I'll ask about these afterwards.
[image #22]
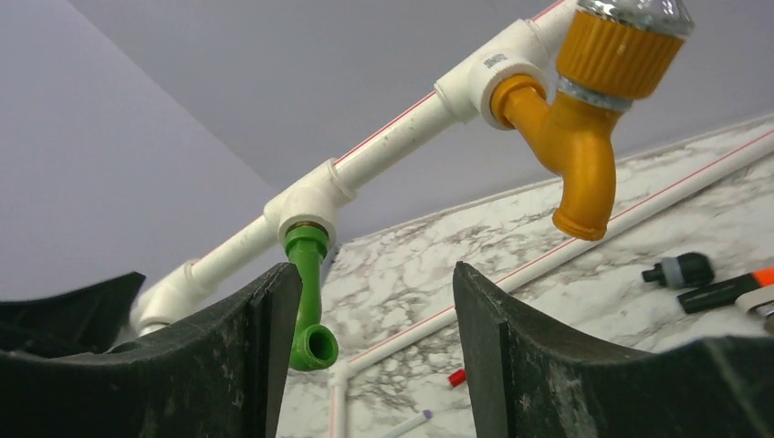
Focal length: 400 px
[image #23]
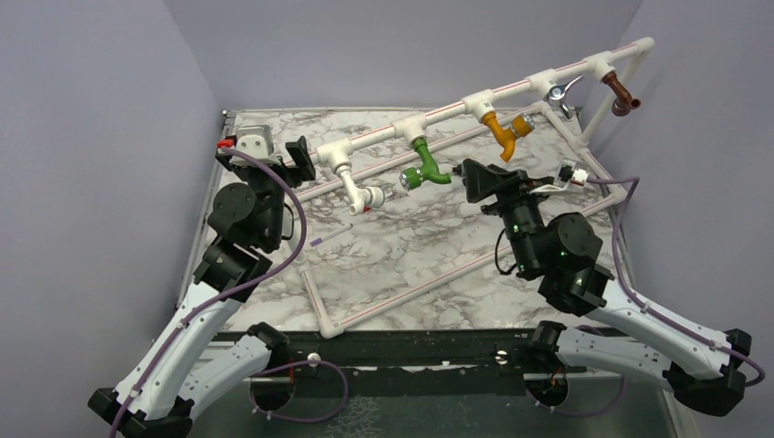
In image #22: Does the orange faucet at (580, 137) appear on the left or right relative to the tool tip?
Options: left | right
right
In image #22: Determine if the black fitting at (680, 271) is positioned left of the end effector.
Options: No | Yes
No
